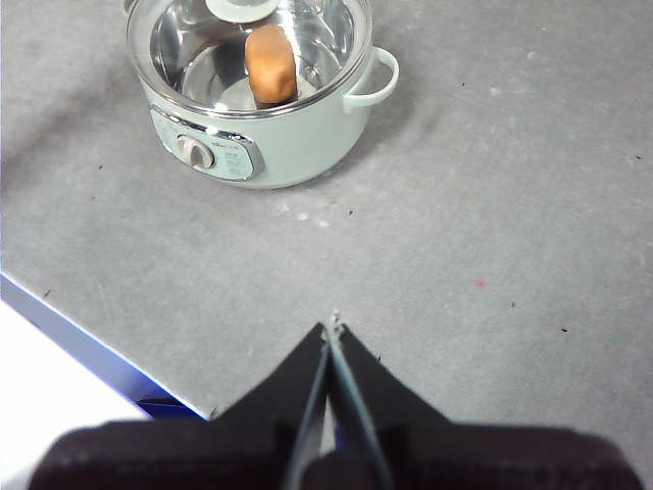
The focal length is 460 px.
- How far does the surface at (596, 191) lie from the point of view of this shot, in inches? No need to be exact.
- 21 in.
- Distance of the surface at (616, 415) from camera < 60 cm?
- Yes.
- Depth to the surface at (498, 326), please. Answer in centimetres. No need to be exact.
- 46 cm.
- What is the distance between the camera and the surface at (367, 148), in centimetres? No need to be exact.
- 55 cm.
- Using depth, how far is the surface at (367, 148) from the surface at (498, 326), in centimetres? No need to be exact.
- 25 cm.
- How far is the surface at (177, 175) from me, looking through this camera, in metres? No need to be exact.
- 0.54 m.
